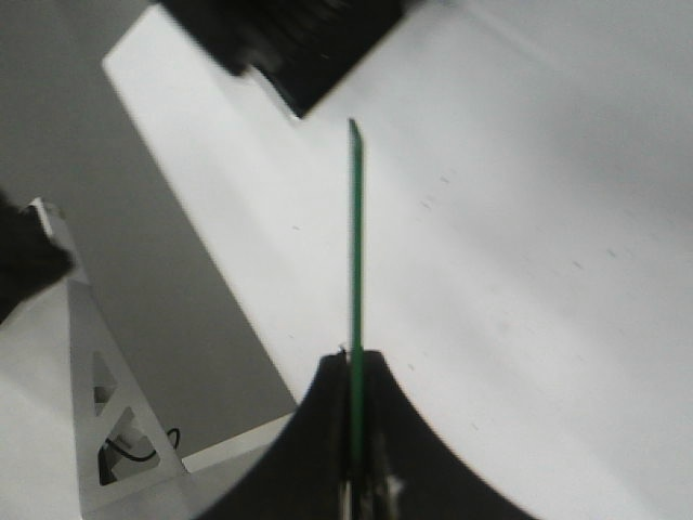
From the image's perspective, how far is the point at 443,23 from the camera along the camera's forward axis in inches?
12.88

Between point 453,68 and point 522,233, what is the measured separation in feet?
0.370

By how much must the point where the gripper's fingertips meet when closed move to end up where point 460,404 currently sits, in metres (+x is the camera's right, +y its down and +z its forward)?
(0.051, 0.040, 0.130)

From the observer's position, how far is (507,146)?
0.909 feet

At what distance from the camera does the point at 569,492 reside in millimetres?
215

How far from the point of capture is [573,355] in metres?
0.230

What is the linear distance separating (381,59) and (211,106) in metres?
0.144

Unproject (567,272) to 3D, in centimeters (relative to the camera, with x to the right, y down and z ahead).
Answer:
(10.1, 1.1, 24.2)

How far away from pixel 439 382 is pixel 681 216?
127 mm

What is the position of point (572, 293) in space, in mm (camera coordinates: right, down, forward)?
(102, 20, 238)

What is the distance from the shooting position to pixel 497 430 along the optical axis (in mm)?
235

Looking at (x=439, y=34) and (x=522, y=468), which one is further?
(x=439, y=34)

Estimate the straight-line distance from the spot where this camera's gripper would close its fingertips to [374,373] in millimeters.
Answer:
19

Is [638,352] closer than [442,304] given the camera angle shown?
Yes

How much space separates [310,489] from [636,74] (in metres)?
0.263

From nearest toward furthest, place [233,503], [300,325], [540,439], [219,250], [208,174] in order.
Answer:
[233,503]
[540,439]
[300,325]
[219,250]
[208,174]

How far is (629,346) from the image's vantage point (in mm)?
221

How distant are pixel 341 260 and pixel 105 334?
24.7 cm

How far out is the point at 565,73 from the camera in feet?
0.901

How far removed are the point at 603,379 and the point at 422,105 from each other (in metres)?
0.176

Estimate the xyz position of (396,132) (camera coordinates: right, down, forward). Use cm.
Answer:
(3.2, -6.8, 31.6)

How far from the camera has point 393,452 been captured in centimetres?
7.5

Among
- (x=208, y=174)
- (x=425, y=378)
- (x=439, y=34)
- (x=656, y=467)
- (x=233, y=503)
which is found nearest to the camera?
(x=233, y=503)

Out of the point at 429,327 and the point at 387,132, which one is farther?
the point at 387,132

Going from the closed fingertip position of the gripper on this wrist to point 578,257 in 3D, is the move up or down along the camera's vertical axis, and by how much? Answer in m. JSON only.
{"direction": "up", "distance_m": 0.028}

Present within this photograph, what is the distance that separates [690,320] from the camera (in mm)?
213

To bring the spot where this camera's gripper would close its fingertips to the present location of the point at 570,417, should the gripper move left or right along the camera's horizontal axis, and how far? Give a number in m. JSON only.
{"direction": "right", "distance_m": 0.091}
